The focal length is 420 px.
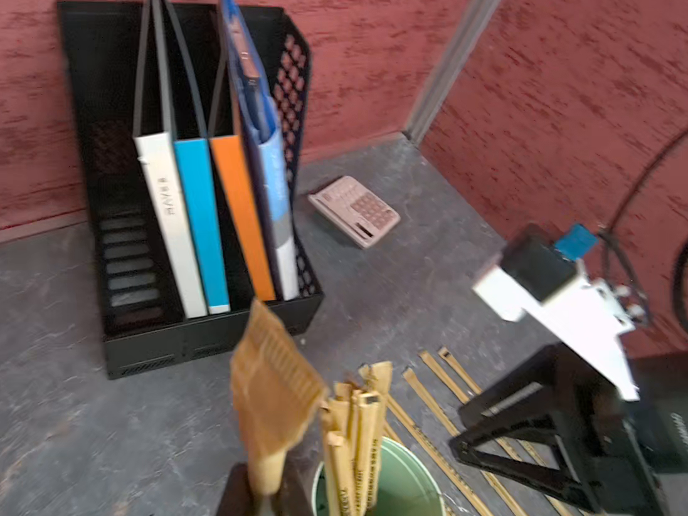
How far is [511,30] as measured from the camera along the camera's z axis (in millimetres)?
786

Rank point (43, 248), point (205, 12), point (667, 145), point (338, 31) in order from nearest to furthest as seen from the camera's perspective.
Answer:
1. point (205, 12)
2. point (43, 248)
3. point (338, 31)
4. point (667, 145)

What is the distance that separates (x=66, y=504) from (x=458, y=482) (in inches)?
16.80

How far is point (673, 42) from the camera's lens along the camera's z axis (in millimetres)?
650

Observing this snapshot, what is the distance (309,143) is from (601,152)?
46.6 centimetres

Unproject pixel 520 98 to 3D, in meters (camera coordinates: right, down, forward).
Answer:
(0.302, -0.265, 0.812)

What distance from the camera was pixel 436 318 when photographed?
2.207ft

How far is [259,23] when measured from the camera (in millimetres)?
481

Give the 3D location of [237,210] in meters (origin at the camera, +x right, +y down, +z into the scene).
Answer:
(-0.094, -0.039, 0.355)

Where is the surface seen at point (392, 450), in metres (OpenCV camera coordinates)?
(0.036, 0.148, 0.368)

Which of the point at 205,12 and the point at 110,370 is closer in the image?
the point at 110,370

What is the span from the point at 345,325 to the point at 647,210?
0.491 meters

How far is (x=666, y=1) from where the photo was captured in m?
0.643

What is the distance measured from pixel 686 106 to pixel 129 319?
0.783m

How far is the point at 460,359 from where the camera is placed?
643mm

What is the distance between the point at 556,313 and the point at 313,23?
0.493 metres

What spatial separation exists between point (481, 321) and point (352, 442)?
0.433 meters

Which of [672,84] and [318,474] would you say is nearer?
[318,474]

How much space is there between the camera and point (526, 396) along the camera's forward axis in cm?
29.0

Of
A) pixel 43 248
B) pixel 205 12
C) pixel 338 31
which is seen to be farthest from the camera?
pixel 338 31

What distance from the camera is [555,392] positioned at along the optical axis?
27.6 centimetres

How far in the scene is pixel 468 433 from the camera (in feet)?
1.020

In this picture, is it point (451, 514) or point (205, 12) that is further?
point (451, 514)
